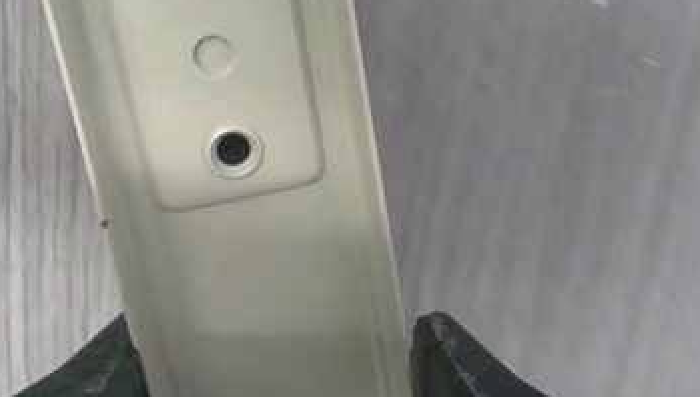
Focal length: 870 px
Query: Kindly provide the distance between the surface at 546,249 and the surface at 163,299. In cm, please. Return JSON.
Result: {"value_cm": 14.4}
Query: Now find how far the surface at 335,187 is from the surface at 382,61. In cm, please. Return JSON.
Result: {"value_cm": 10.2}
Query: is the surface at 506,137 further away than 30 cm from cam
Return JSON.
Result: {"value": false}
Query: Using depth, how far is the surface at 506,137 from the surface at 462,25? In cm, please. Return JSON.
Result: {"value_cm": 3.1}
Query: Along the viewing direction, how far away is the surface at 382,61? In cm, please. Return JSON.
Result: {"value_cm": 21.0}
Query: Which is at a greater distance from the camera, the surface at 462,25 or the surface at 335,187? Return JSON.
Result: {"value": "surface at 462,25"}
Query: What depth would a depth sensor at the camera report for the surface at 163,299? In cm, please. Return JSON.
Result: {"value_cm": 11.3}
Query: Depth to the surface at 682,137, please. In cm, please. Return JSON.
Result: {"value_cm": 23.3}
